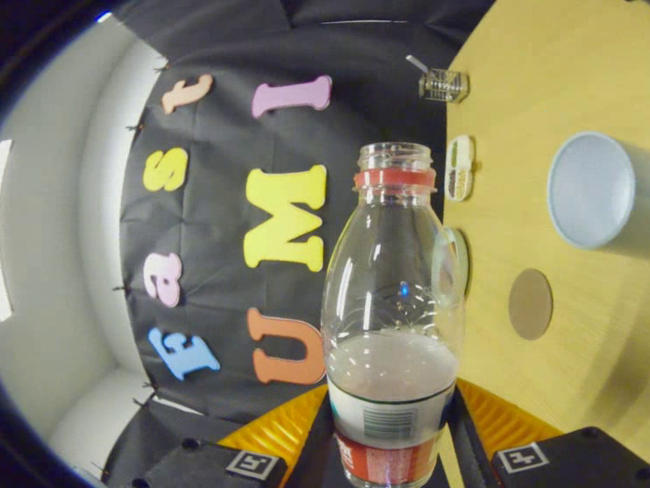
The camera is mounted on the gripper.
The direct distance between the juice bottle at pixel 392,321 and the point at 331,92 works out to 40.0 in.
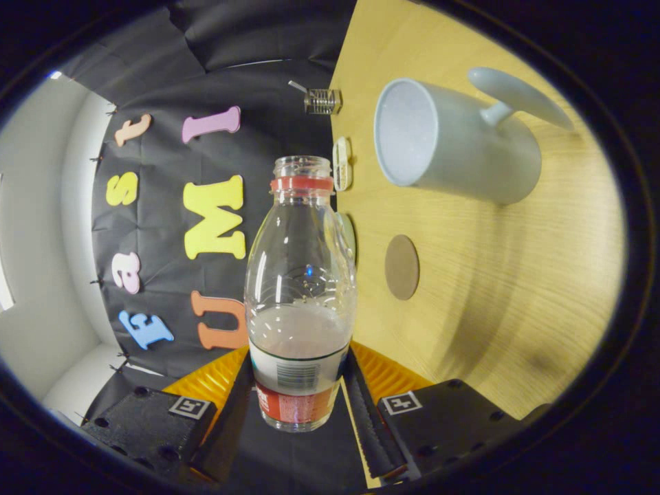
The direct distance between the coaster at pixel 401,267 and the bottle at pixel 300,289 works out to 9.7 in.
